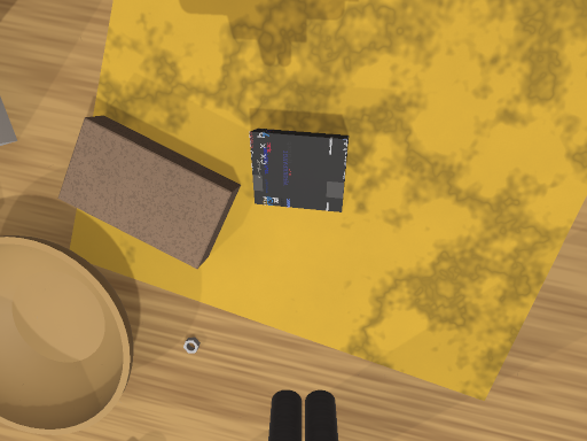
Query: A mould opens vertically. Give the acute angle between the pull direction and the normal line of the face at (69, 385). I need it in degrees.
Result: about 36°
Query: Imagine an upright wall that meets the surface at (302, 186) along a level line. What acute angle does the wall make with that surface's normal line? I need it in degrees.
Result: about 26°
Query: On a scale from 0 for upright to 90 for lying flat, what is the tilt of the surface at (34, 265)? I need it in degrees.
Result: about 59°
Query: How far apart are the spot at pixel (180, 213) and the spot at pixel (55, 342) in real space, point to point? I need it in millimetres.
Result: about 157 mm
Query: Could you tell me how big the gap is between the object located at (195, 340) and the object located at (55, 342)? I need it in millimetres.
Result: about 34 mm
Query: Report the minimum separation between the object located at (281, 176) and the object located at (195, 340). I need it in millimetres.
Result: about 108 mm
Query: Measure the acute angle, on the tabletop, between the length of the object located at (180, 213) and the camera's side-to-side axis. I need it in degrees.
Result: about 26°
